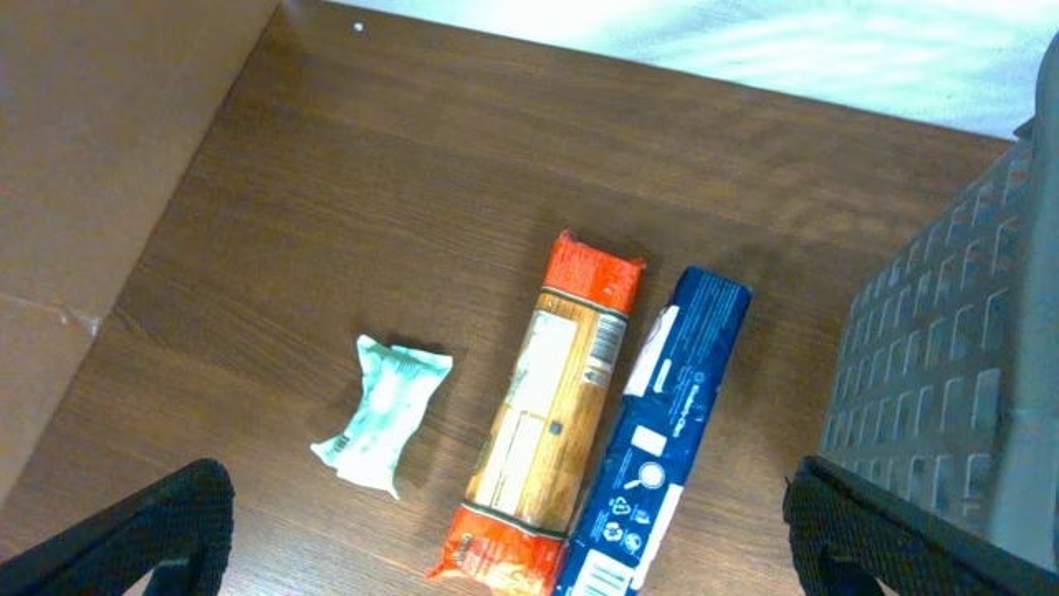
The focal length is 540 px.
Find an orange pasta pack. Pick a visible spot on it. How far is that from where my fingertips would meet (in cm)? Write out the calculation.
Where the fingertips would meet: pixel (525, 489), depth ≈ 9.5 cm
Orange pasta pack: pixel (517, 510), depth ≈ 40.6 cm
Forward = object depth - fingertip depth = 40.6 - 9.5 = 31.1 cm
Right of the fingertips ≈ -1.0 cm
Down from the fingertips ≈ 12.7 cm
Distance = √(forward² + right² + down²) = √(31.1² + (-1.0)² + 12.7²) = 33.6 cm
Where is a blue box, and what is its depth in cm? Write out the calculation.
Location: (679, 371)
Opposite edges: (616, 427), (695, 456)
Span in the image = √((695 - 616)² + (456 - 427)²) = 84 px
Real span ≈ 5.8 cm
Distance = focal length × real span / span in the image = 540 × 5.8 / 84 = 37.3 cm
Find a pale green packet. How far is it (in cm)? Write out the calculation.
Location: (406, 371)
Opposite edges: (351, 480), (405, 348)
Span in the image = √((405 - 351)² + (480 - 348)²) = 143 px
Real span ≈ 11.3 cm
Distance = focal length × real span / span in the image = 540 × 11.3 / 143 = 42.7 cm
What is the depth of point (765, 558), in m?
0.41
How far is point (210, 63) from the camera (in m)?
0.56
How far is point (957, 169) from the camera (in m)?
0.49
